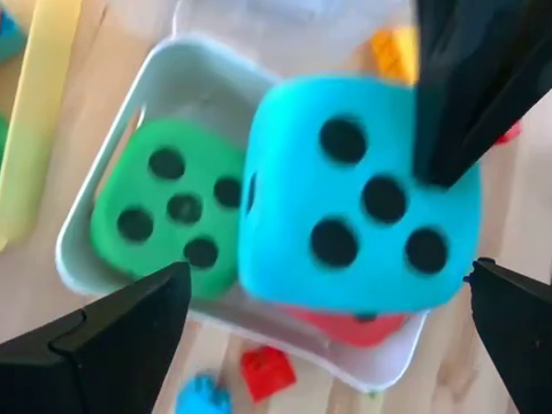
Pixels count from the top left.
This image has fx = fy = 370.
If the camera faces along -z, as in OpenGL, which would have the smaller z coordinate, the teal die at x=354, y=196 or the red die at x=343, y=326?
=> the red die
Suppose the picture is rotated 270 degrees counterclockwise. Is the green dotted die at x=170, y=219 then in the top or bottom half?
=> top
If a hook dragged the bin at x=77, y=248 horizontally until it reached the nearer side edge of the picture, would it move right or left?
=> left
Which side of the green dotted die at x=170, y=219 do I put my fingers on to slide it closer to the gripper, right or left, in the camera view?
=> left
